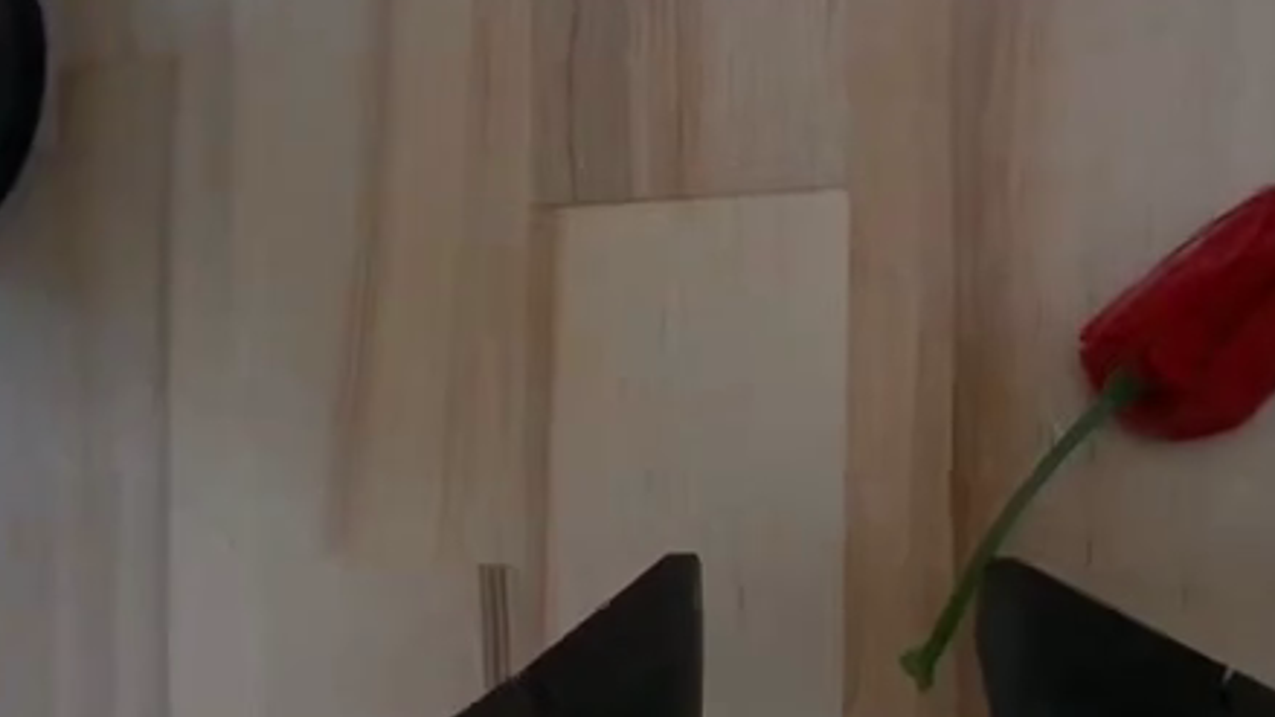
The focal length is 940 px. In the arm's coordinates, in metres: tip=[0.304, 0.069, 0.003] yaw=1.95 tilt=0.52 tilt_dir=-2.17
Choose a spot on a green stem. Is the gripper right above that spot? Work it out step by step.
Green stem: at (1023, 500)
Spot straight below the gripper: (864, 599)
Offset right in the image ≈ 0.020 m
Offset up in the image ≈ 0.012 m
Image right, in the arm's axes = (cos(yaw), sin(yaw)) = (cos(1.95), sin(1.95)) = (-0.370, 0.929)
Image up, in the arm's axes = (-sin(yaw), cos(yaw)) = (-0.929, -0.370)
Move = offset right × image right + offset up × image up = 0.020 × (-0.370, 0.929) + 0.012 × (-0.929, -0.370) = (-0.019, 0.014) m
New position = tip + move = (0.304, 0.069) + (-0.019, 0.014) = (0.285, 0.083) m
Length of the move = √((-0.019)² + 0.014²) = 0.024 m
Lined up (within 0.02 m)? 0.024 ≥ 0.02, so no
